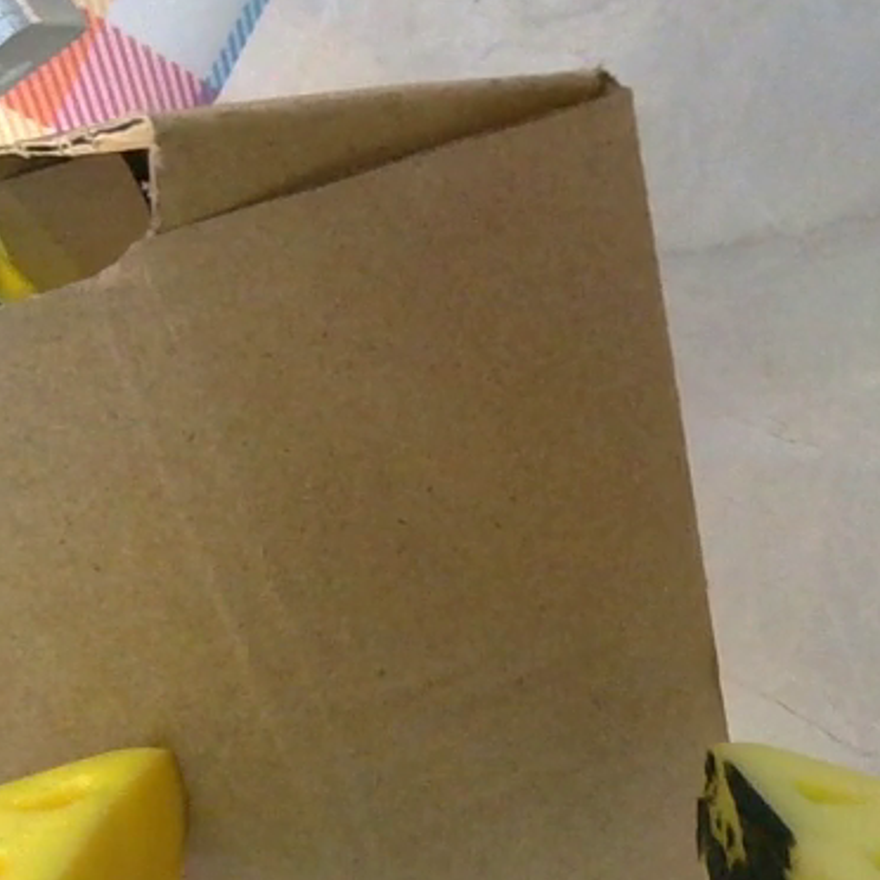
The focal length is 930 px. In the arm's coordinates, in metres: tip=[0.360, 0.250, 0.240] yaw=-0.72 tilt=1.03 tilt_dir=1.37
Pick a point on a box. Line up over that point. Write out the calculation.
Box: at (306, 500)
Where the gripper would land: (465, 794)
Offset right in the image: about 0.003 m
Offset up in the image: about 0.025 m
Image right, in the arm's axes = (cos(yaw), sin(yaw)) = (cos(-0.72), sin(-0.72)) = (0.752, -0.659)
Image up, in the arm's axes = (-sin(yaw), cos(yaw)) = (0.659, 0.752)
Move = offset right * image right + offset up * image up = 0.003 * (0.752, -0.659) + 0.025 * (0.659, 0.752) = (0.019, 0.017) m
New position = tip + move = (0.360, 0.250) + (0.019, 0.017) = (0.379, 0.267) m
Length of the move = sqrt(0.019^2 + 0.017^2) = 0.025 m
Lined up before the move (within 0.02 m)? 0.025 >= 0.02, so no
